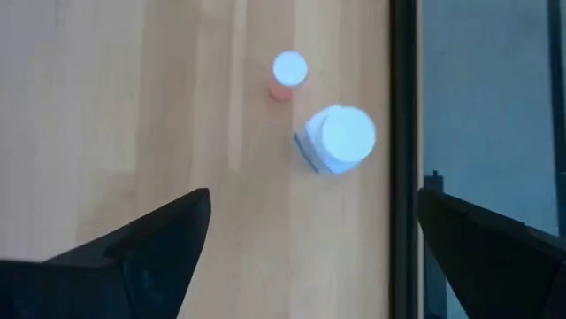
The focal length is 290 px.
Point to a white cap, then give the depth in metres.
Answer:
(289, 75), 0.217 metres

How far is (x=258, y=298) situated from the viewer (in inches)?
10.39

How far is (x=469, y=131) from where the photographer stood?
1212mm

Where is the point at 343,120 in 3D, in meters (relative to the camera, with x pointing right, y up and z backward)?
(0.041, 0.026, -0.199)

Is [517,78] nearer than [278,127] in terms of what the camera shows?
No

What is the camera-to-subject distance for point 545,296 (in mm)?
60

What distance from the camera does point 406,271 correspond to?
0.271 metres

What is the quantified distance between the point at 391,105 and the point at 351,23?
9.3 centimetres

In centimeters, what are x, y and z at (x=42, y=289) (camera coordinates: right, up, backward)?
(-3.8, -2.0, -4.5)

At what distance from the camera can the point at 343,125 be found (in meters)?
0.199

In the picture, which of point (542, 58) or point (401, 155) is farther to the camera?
point (542, 58)

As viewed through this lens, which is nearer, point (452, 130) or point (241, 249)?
point (241, 249)

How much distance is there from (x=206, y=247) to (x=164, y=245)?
0.633 feet

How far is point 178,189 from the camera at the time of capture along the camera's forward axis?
10.27 inches

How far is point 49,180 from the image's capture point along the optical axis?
24.7 centimetres

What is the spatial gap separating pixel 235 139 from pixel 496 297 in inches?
8.98

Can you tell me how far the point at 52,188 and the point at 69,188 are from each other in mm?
13

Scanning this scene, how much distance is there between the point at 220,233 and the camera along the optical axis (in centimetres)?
26.3
